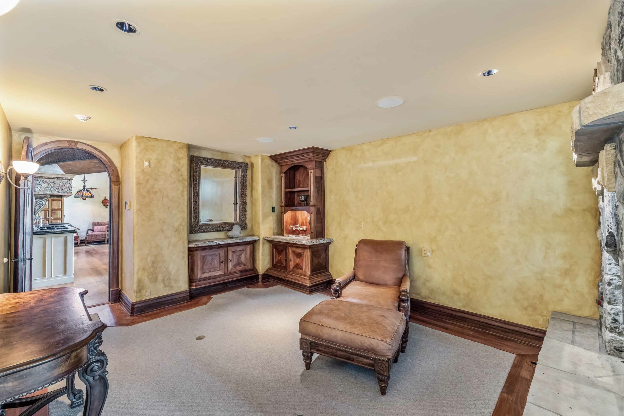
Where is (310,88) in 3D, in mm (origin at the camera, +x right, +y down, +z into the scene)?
(-14, -1019, 2357)

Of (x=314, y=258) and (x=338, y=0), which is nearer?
(x=338, y=0)

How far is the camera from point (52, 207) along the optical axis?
10352 mm

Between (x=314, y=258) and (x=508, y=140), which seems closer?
(x=508, y=140)

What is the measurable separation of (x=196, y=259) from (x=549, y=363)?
14.5 ft

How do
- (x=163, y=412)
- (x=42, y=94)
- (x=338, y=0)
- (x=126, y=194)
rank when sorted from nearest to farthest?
(x=338, y=0)
(x=163, y=412)
(x=42, y=94)
(x=126, y=194)

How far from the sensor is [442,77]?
7.06ft

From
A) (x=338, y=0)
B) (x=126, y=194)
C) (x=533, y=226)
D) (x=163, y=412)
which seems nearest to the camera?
(x=338, y=0)

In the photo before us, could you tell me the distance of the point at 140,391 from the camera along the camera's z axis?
220 cm

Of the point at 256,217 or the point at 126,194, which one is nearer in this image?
the point at 126,194

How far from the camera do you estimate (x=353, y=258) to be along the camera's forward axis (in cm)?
462

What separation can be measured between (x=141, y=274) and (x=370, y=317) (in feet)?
10.6

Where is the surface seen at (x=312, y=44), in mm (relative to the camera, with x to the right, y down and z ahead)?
(1, -1007, 1703)

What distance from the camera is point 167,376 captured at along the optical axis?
2.39 m

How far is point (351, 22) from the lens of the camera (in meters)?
1.50

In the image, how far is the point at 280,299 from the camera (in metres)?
4.37

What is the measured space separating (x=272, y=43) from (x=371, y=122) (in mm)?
1947

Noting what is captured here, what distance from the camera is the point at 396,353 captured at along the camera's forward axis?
2.38 metres

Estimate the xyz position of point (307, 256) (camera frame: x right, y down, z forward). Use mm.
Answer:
(-77, 829, 4707)

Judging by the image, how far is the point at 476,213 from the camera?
10.8 feet

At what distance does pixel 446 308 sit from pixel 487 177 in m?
1.70

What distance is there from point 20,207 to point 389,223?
4.80 m

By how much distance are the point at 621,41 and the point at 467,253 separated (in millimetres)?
2628
